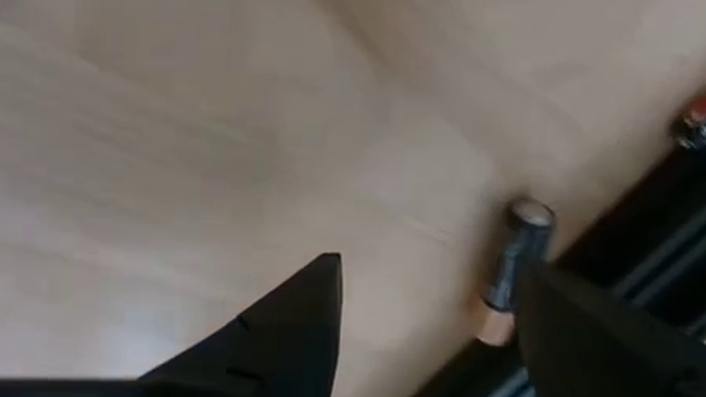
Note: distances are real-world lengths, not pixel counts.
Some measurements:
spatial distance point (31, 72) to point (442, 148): 84 millimetres
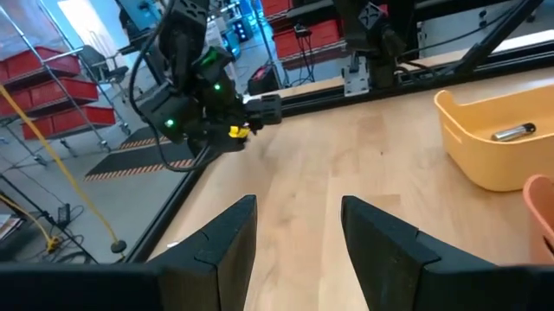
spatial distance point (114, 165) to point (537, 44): 3322 millimetres
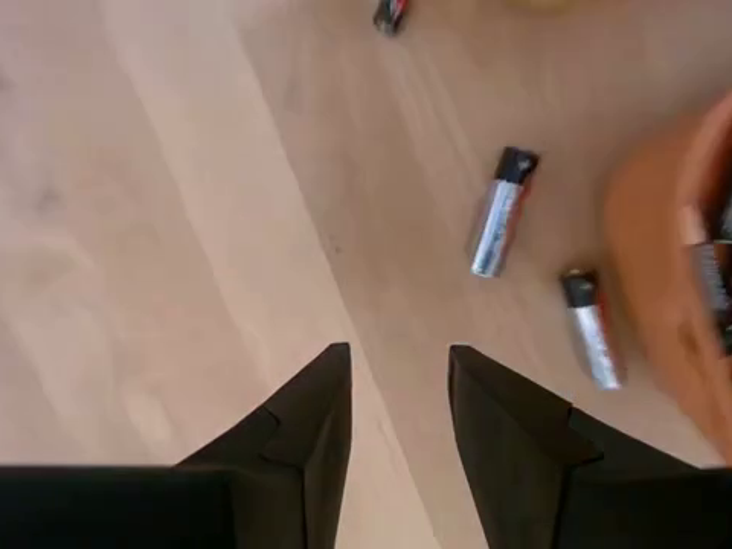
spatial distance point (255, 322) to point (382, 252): 64 millimetres
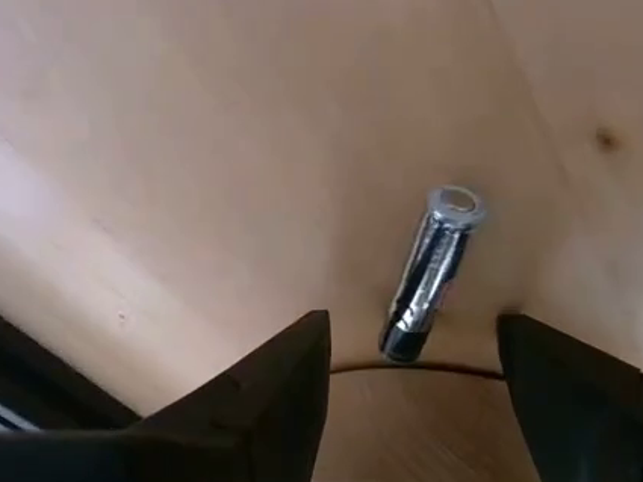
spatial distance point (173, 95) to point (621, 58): 73 millimetres
